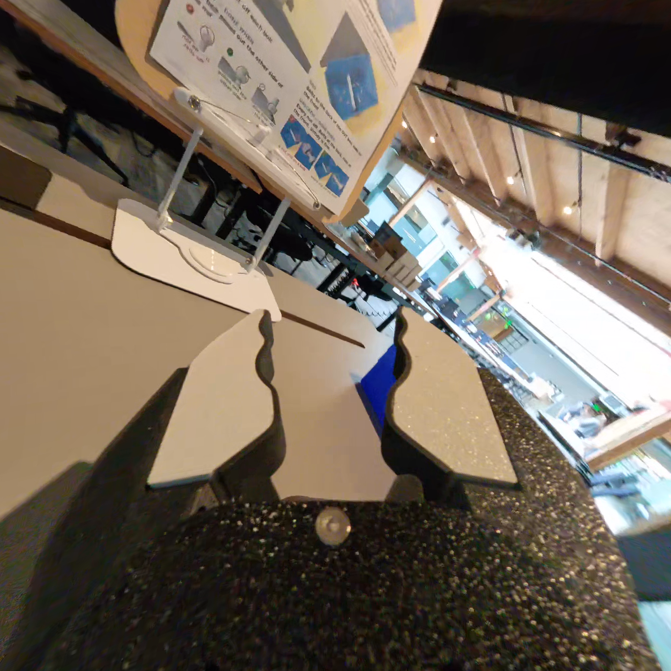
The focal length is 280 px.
Question: Which of the two, point column 629, row 225 or point column 581, row 99, is further from the camera?
Answer: point column 629, row 225

Question: Which of the two, point column 232, row 476 or point column 663, row 247, is further from the camera?
Answer: point column 663, row 247

Question: Which of the two, point column 455, row 44 or point column 658, row 366, is further from the camera?
Answer: point column 658, row 366

Question: Quick one: depth of point column 120, row 88 in meters? Leave out the unit.
Answer: 1.05

Question: How far is point column 455, row 44 to point column 658, row 366 in meters? Leave out the unit.
Answer: 5.70

